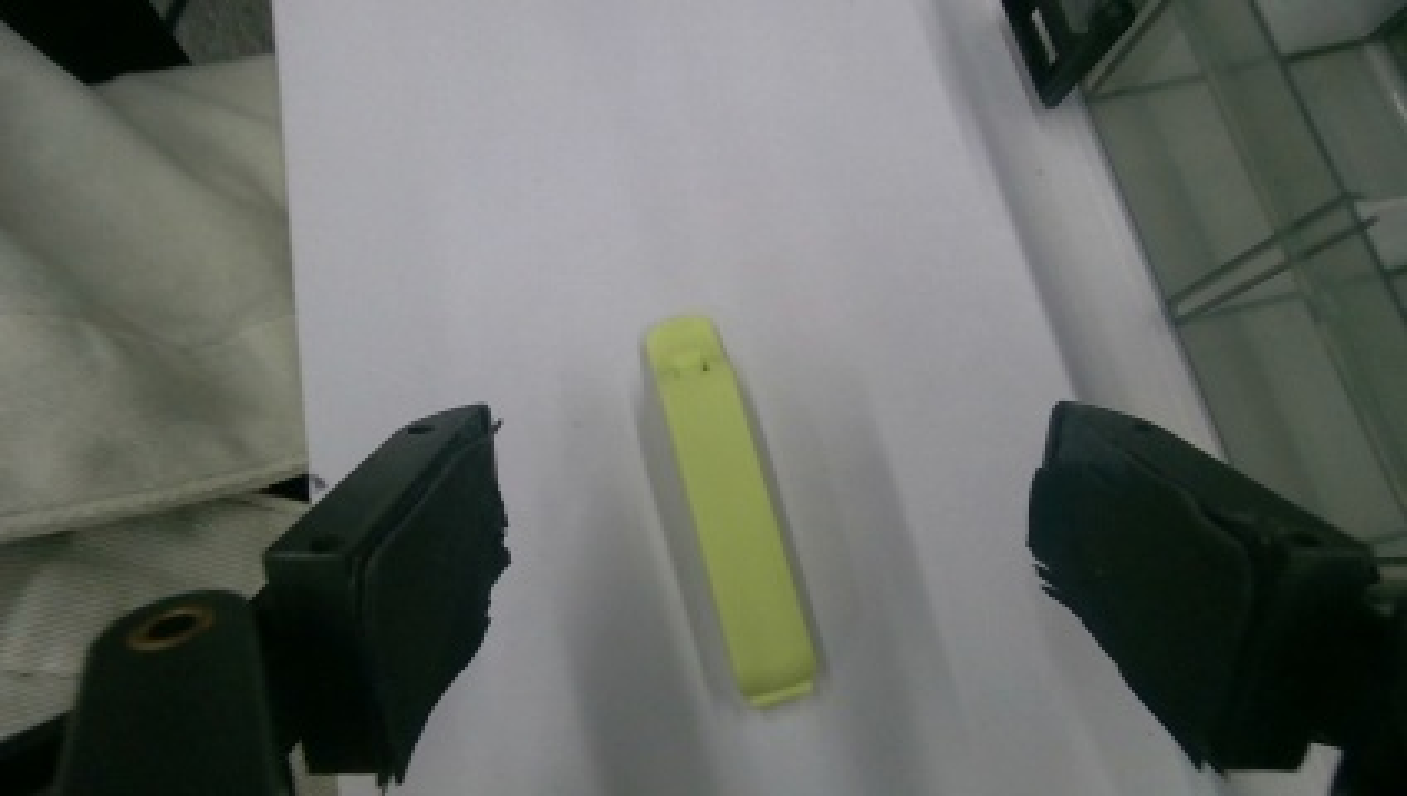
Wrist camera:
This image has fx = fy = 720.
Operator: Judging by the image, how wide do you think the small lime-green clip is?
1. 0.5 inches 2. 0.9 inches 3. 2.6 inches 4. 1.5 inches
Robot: 1.
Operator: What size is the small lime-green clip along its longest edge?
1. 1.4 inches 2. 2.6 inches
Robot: 2.
